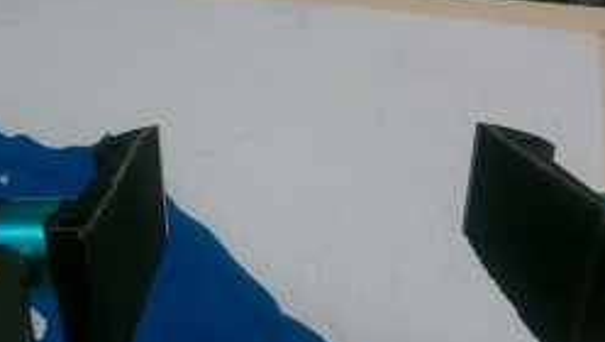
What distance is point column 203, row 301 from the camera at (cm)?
23.4 centimetres.
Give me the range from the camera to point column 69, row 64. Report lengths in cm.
40.1 centimetres.
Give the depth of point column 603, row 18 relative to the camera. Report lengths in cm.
41.0 centimetres.
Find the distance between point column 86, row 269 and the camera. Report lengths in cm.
6.9 centimetres.
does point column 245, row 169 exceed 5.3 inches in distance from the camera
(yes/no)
Yes.
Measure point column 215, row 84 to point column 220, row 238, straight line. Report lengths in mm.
140 millimetres.
